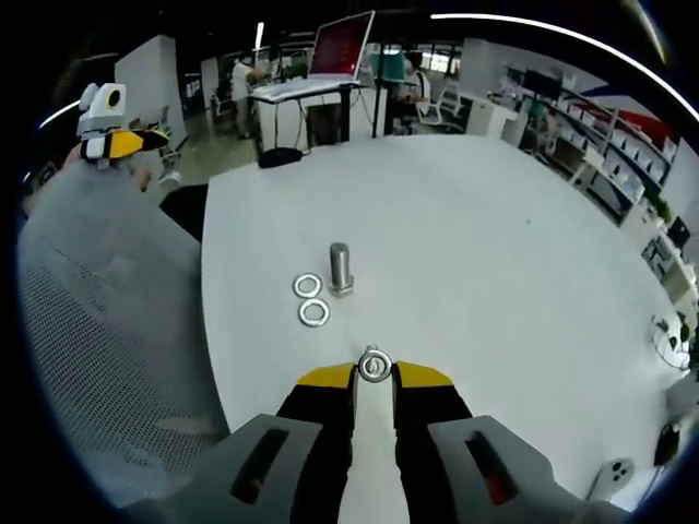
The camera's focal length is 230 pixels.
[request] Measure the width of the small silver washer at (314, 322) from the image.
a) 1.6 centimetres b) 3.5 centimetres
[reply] b
